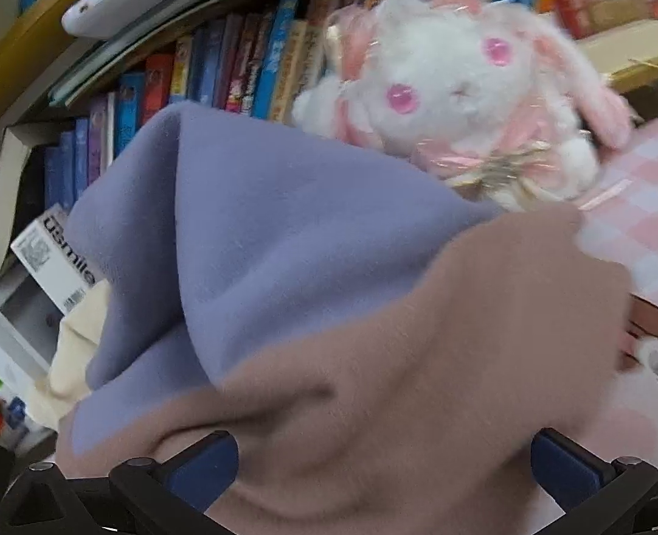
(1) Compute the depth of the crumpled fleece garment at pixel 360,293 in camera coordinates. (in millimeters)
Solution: The depth is 175 mm.
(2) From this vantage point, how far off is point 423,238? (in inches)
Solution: I'd say 7.6 in.
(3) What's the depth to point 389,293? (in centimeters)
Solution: Looks like 17.2 cm.
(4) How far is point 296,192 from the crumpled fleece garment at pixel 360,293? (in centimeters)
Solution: Around 5.2 cm, point to point.
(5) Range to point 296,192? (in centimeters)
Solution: Maybe 19.2 cm.
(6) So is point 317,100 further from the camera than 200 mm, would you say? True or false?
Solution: true
